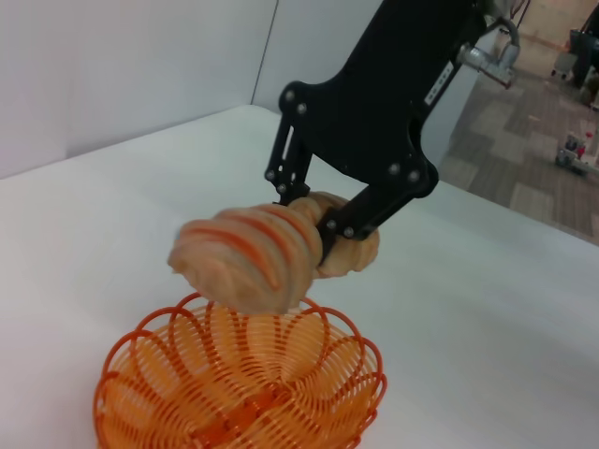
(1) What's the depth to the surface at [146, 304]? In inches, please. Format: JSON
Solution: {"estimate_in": 15.9}
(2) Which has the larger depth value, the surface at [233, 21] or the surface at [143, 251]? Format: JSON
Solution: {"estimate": "surface at [233, 21]"}
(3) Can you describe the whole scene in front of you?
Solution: A black gripper is holding a soft-looking tan item with orange-red stripes above a round, orange woven basket with a looped rim. The basket sits on a white surface beside a pale wall. A brownish floor with some blurry equipment is visible in the background at the upper right.
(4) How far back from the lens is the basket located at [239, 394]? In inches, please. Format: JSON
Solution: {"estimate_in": 13.3}
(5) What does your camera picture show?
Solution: It shows a black gripper holding a tan item with orange-red stripes over an orange woven basket on a white surface.
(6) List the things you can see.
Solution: Black gripper, striped tan item, orange woven basket, white surface, pale wall, brownish floor
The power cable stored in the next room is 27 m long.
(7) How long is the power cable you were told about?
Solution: 27 m
